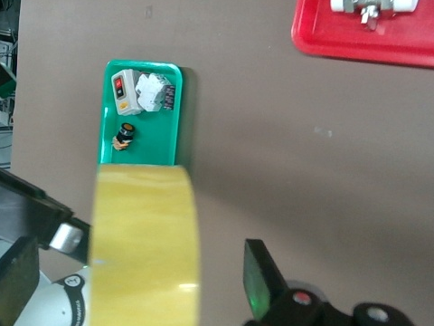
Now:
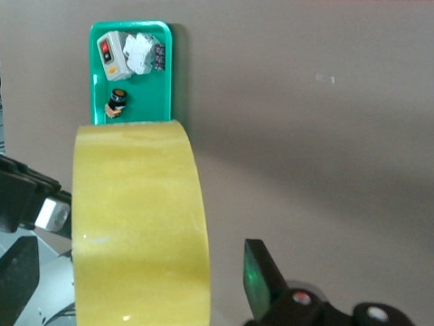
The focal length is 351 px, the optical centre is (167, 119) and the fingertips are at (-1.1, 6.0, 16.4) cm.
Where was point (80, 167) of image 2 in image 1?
[99, 199]
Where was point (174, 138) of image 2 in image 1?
[177, 181]
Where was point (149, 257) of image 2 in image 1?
[150, 279]
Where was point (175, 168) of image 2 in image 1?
[177, 207]
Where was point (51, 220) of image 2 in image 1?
[65, 242]
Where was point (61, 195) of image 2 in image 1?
[75, 221]
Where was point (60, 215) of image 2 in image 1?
[72, 239]
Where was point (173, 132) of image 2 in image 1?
[177, 176]
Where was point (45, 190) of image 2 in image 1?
[63, 216]
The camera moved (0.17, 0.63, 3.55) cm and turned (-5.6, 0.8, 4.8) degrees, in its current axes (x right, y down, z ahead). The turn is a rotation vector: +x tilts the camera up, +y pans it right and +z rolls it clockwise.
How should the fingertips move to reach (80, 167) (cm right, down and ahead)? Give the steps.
In image 1: (99, 199)
Lens distortion: small
Corrected for the turn = (99, 199) rotated by (5.6, -0.8, -4.8) degrees = (101, 169)
Disparity in x = 101 - 80 = 21 px
Pixels from centre = 101 - 167 = -66 px
Depth = (focal length × move right - pixels from centre × move ahead) / disparity = (351 × 0.17 - (-66) × 3.55) / 21 = (59.67 - (-234.3)) / 21 = 293.97 / 21 = 14.0 cm
Right of the camera = (x - centre x) × depth / focal length = (80 - 167) × 14.0 / 351 = -3.5 cm
Down from the camera = (y - centre y) × depth / focal length = (167 - 119) × 14.0 / 351 = 1.9 cm
From the fingertips = (right, down, depth) - fingertips = (-3.5, 1.9, 14.0) - (-1.1, 6.0, 16.4) = (-2.4, -4.1, -2.4) cm
Would the fingertips close on that exact spot? no
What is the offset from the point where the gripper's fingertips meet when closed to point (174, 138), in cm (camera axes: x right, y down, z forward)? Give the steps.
In image 1: (177, 181)
Lens distortion: small
Corrected for the turn = (177, 181) rotated by (5.6, -0.8, -4.8) degrees = (176, 145)
Disparity in y = 145 - 138 = 7 px, too small to triangulate
Estimated depth ≈ 16.5 cm
Right of the camera = (x - centre x) × depth / focal length = (174 - 167) × 16.5 / 351 = 0.3 cm
Down from the camera = (y - centre y) × depth / focal length = (138 - 119) × 16.5 / 351 = 0.9 cm
From the fingertips = (right, down, depth) - fingertips = (0.3, 0.9, 16.5) - (-1.1, 6.0, 16.4) = (1.4, -5.1, 0.1) cm
Would the fingertips close on that exact spot? no
